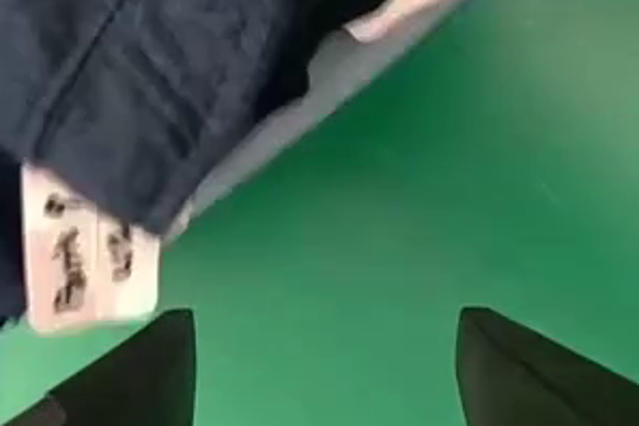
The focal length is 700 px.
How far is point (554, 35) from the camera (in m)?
0.22
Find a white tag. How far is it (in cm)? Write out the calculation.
Position in the image: (91, 259)
Opposite edges: (24, 252), (159, 246)
Apparent size = sqrt((159 - 24)^2 + (252 - 246)^2) = 135 px
Real size ≈ 3.6 cm
Depth = focal length * real size / apparent size = 700 * 3.6 / 135 = 18.7 cm
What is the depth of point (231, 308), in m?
0.27
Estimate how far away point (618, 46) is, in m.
0.21
